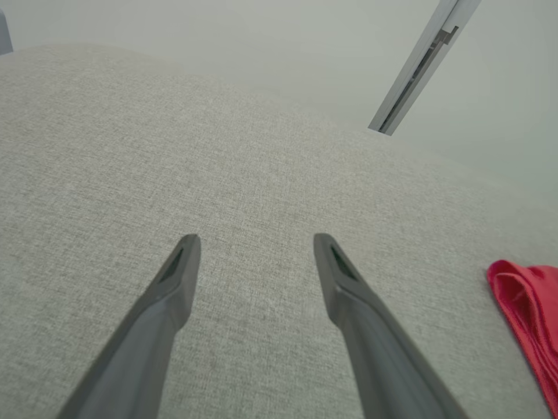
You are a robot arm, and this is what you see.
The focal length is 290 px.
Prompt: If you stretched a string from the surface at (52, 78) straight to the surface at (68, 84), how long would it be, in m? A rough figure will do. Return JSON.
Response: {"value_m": 0.02}

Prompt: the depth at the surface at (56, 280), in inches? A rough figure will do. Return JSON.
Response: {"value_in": 5}

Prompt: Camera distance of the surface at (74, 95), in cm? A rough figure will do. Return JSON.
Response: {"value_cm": 23}

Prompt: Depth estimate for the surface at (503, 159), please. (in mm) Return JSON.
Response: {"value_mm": 750}

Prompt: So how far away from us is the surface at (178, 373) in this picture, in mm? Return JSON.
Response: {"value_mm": 117}

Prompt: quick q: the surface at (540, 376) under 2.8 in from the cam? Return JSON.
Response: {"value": false}

